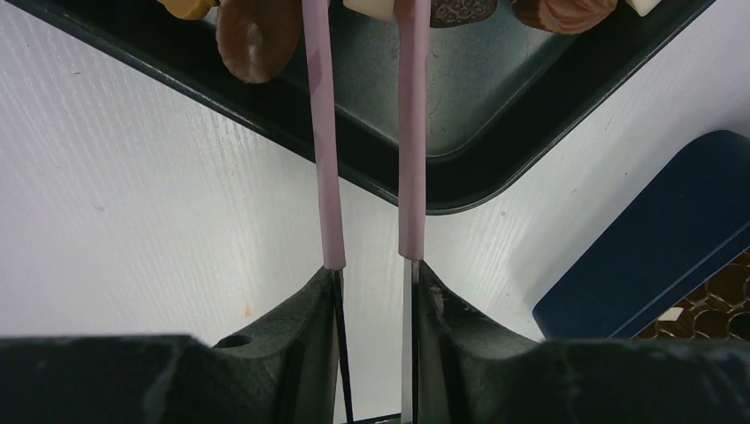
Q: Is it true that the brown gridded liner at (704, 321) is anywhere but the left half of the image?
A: yes
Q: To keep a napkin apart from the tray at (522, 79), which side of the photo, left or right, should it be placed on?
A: left
